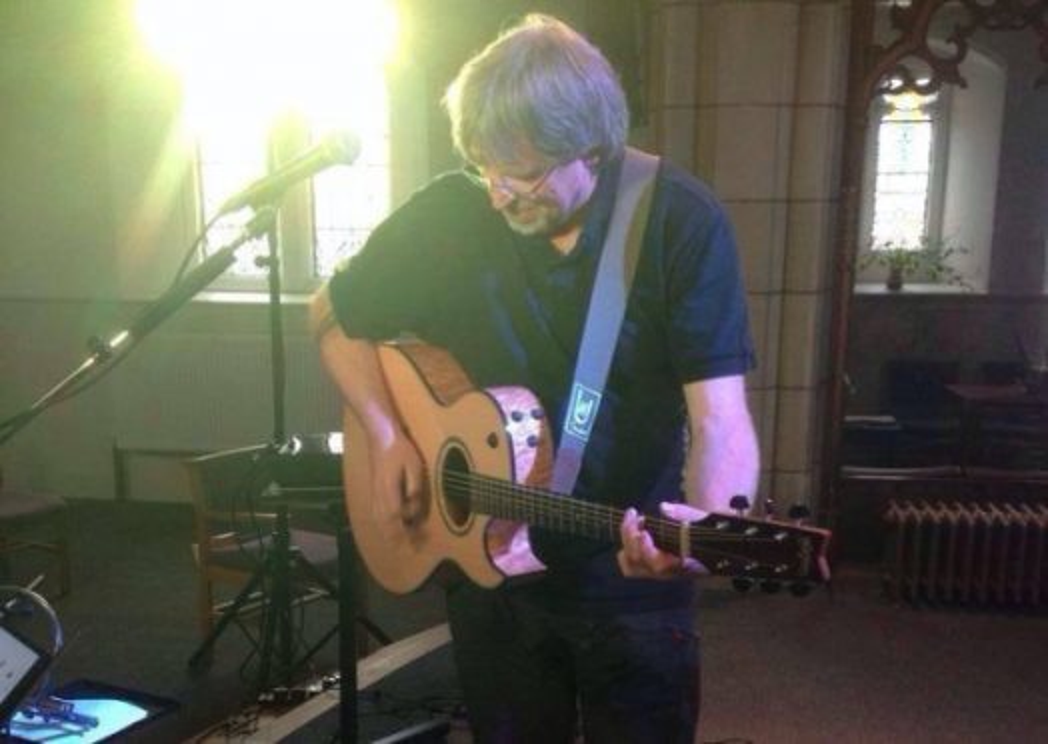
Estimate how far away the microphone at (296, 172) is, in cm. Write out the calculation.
Edge pixels: (217, 214), (358, 139)
Physical size across the view ≈ 31.4 cm
Size in pixels = √((358 − 217)² + (214 − 139)²) = 160 px
Focal length ≈ 990 px
Depth = focal length × physical size ÷ size in pixels = 990 × 31.4 ÷ 160 = 194.3 cm
